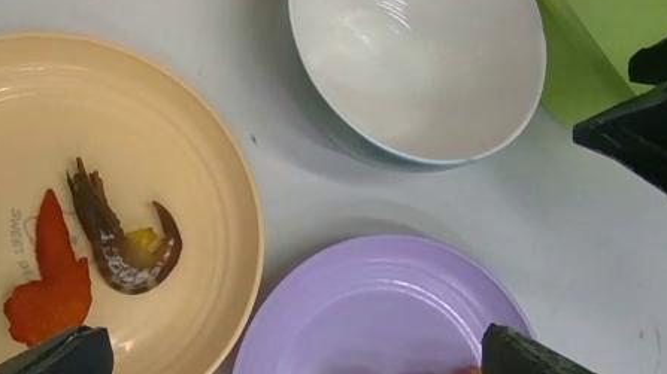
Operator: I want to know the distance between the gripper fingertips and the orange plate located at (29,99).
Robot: About 24.8 cm from the orange plate.
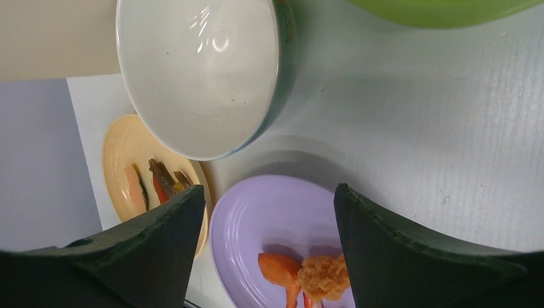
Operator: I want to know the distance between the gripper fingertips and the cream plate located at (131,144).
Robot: About 28.7 cm from the cream plate located at (131,144).
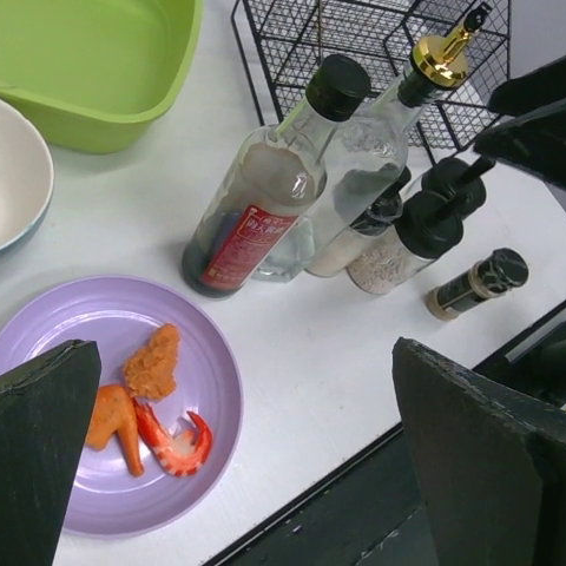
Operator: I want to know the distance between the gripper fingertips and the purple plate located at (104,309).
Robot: About 30.0 cm from the purple plate.
